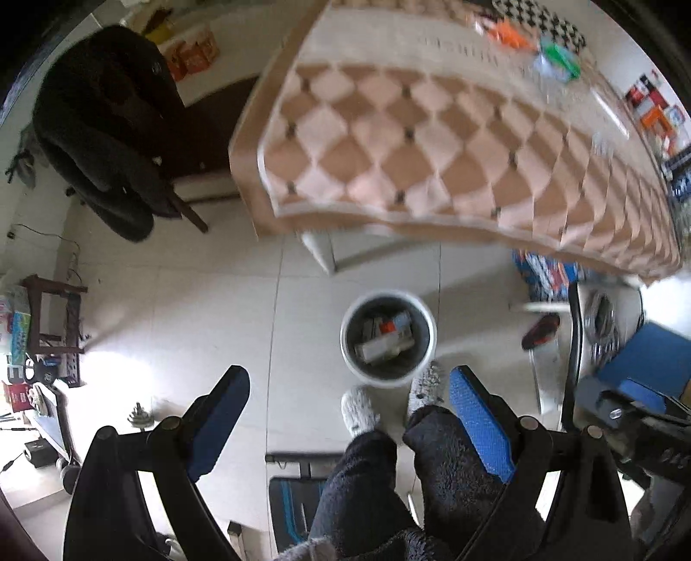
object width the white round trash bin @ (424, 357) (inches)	10
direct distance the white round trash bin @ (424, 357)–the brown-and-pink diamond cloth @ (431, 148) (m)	0.54
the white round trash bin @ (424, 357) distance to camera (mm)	640
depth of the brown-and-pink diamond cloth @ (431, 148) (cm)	21
